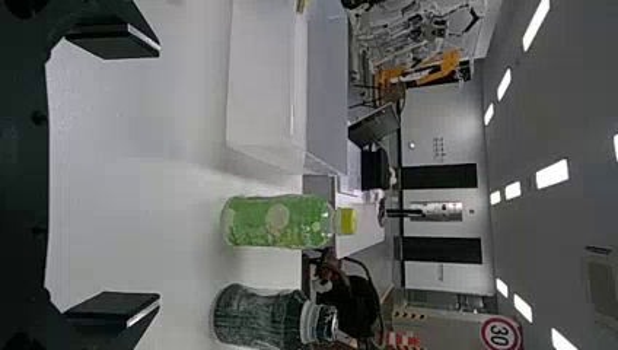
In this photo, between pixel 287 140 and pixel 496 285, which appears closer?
pixel 287 140

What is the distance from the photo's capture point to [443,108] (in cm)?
725.1

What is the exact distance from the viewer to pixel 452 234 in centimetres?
713.9

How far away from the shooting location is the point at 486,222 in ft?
22.702

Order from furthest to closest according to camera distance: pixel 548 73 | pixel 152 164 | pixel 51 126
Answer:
pixel 548 73
pixel 152 164
pixel 51 126

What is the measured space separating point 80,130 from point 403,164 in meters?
7.618

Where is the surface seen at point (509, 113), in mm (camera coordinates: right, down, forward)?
(3890, -1205, 6255)

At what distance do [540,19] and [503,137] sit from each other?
2417 millimetres

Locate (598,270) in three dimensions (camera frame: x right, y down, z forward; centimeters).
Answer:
(302.1, 103.2, 334.0)

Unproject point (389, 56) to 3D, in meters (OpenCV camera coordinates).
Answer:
(1.333, -2.062, 5.543)

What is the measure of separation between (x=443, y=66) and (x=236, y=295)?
6.458 meters

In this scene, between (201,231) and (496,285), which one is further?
(496,285)

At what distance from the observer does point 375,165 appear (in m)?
1.551

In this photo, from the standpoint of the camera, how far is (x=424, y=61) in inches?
240.53

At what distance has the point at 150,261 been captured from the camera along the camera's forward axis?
0.899ft

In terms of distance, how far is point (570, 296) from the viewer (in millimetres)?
3979

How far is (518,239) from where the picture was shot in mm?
5896

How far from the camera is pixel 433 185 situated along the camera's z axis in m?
7.266

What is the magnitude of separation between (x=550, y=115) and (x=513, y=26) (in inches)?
91.80

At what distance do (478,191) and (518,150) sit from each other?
1.377 meters

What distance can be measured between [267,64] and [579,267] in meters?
4.840

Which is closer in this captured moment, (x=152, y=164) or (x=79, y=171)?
(x=79, y=171)

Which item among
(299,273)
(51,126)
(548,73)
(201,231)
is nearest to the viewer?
(51,126)
